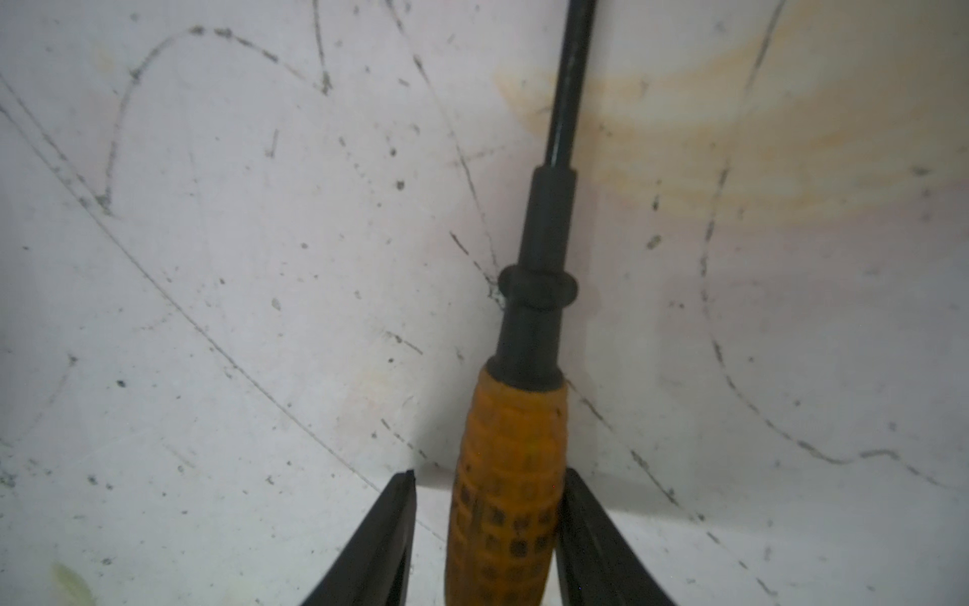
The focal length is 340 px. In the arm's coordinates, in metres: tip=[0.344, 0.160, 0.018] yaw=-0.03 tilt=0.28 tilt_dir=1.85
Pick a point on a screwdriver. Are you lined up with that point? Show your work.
Screwdriver: at (526, 336)
Spot straight below the gripper: (481, 492)
Error right in the picture ≈ 0.011 m
Error up in the picture ≈ 0.047 m
Picture right, in the arm's axes = (cos(yaw), sin(yaw)) = (cos(-0.03), sin(-0.03)) = (1.000, -0.030)
Picture up, in the arm's axes = (-sin(yaw), cos(yaw)) = (0.030, 1.000)
Move = error right × picture right + error up × picture up = 0.011 × (1.000, -0.030) + 0.047 × (0.030, 1.000) = (0.012, 0.047) m
Goal = tip + move = (0.344, 0.160) + (0.012, 0.047) = (0.356, 0.207) m
Distance to move = √(0.012² + 0.047²) = 0.049 m
Lined up (within 0.02 m)? 0.049 ≥ 0.02, so no
